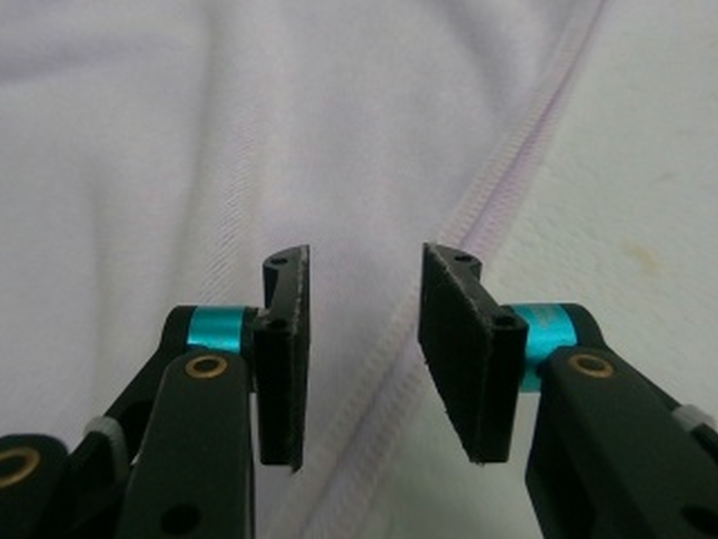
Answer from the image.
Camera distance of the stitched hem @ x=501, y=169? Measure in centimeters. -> 16.4 cm
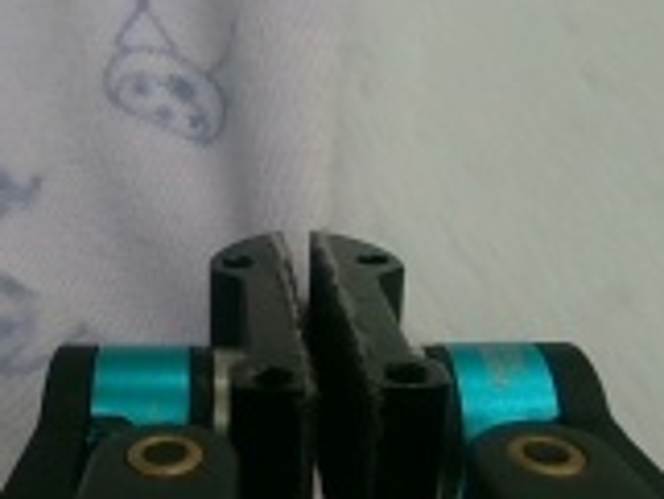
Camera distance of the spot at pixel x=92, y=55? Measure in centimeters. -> 15.2 cm
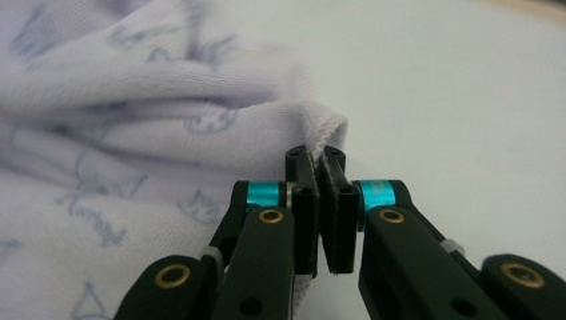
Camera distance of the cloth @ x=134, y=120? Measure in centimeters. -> 14.8 cm
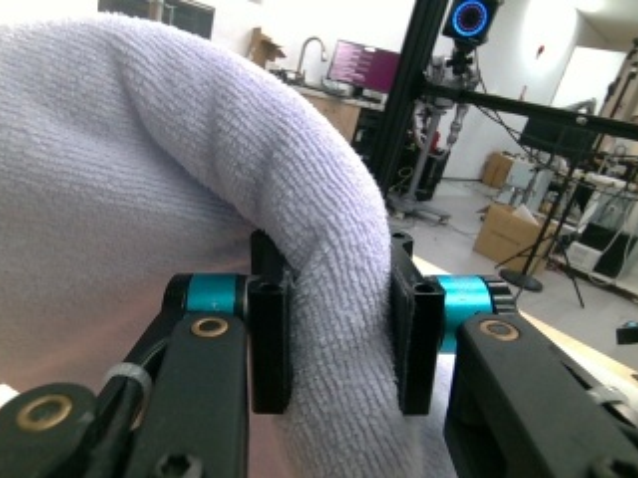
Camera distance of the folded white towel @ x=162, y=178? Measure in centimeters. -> 9.3 cm
